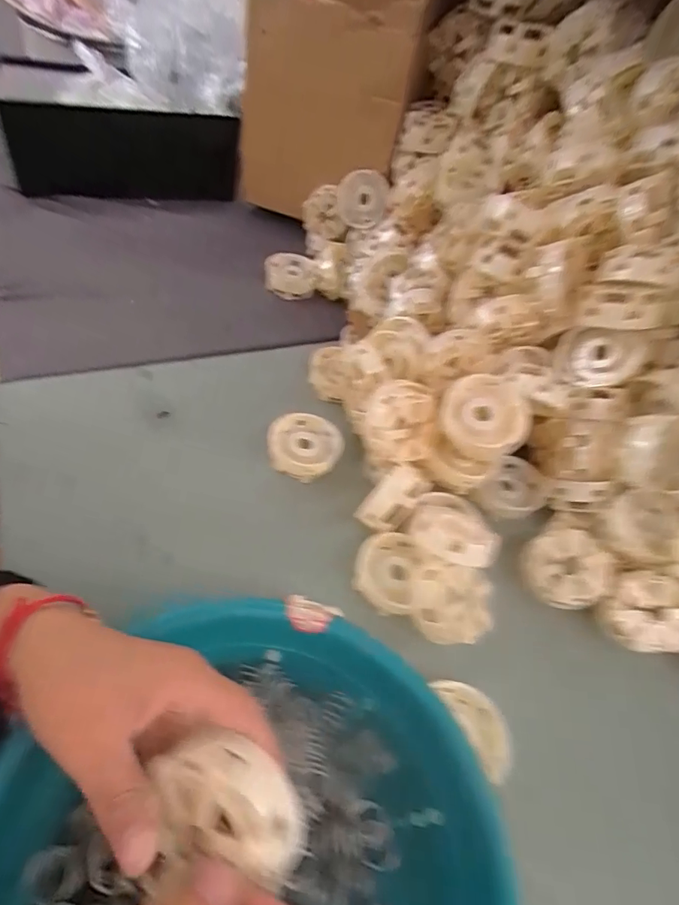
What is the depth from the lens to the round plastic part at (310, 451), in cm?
48.1
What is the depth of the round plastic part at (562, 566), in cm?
42.7
